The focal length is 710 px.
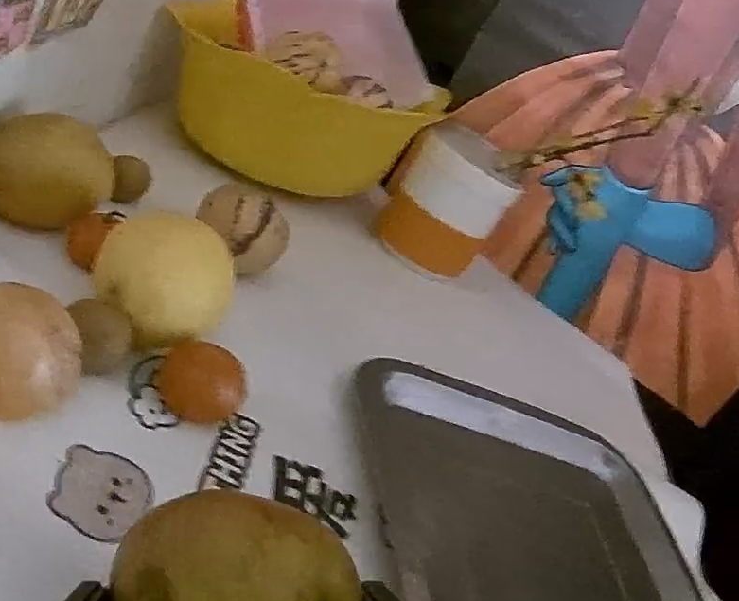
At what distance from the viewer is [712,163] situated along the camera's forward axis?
2.699ft

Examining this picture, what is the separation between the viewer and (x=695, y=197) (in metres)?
0.844

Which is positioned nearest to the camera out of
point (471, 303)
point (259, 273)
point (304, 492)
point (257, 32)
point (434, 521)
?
point (304, 492)

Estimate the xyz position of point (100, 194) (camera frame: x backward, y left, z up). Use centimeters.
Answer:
(-31.1, 12.3, 5.3)

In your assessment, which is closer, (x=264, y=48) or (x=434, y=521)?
(x=434, y=521)

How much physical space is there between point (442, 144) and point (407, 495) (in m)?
0.281

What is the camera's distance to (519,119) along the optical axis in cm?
82.7

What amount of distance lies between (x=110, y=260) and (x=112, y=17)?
19.2cm

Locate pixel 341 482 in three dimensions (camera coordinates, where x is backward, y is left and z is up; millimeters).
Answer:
(-275, 11, -73)

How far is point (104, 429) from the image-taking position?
0.227 m

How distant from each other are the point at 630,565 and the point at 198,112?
393mm

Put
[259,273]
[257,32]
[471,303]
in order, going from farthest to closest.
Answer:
[471,303], [257,32], [259,273]

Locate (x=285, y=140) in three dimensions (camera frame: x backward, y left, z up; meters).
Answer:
(-0.452, 0.052, 0.106)

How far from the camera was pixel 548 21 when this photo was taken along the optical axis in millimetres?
774

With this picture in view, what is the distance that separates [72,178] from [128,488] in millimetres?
156

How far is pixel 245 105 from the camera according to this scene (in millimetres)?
439

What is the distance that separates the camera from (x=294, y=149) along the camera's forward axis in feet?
1.505

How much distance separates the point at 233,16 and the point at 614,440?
0.429 m

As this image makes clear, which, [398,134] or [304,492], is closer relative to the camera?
[304,492]

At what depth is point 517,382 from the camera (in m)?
0.461

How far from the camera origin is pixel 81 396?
9.22 inches

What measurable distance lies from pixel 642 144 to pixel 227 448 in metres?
0.740
